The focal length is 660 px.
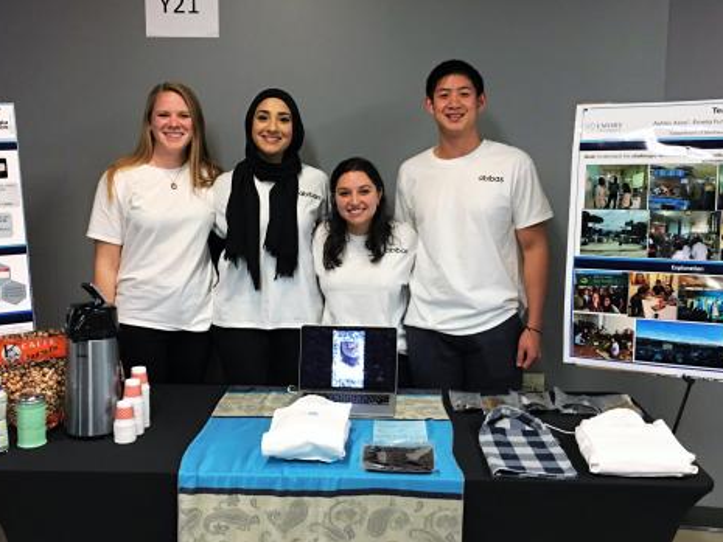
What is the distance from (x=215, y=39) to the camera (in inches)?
99.9

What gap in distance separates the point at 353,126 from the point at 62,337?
1403 millimetres

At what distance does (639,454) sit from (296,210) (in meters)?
1.26

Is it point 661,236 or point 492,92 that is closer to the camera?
point 661,236

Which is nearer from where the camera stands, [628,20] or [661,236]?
[661,236]

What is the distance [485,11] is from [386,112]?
21.4 inches

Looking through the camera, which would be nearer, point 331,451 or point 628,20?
point 331,451

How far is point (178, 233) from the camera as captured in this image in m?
2.22

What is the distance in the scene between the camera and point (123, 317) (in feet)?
7.33

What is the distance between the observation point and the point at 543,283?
231 cm

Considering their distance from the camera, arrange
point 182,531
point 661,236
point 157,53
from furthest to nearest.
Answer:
point 157,53
point 661,236
point 182,531

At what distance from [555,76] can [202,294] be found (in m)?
1.60

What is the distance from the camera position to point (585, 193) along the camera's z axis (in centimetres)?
214

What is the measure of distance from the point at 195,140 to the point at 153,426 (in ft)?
3.43

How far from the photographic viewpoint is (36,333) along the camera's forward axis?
174 centimetres

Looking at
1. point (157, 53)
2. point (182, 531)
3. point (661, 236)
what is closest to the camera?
point (182, 531)

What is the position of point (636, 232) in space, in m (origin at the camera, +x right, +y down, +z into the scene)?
(0.85, -0.12, 2.09)

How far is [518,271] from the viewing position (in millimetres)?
2319

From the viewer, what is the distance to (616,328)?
2133 mm

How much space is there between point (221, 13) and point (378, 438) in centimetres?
178

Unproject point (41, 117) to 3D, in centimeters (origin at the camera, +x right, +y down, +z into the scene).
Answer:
(-129, -62, 255)

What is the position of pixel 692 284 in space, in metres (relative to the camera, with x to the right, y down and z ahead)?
(1.00, 0.04, 2.05)

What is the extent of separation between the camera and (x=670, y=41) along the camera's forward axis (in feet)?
8.42
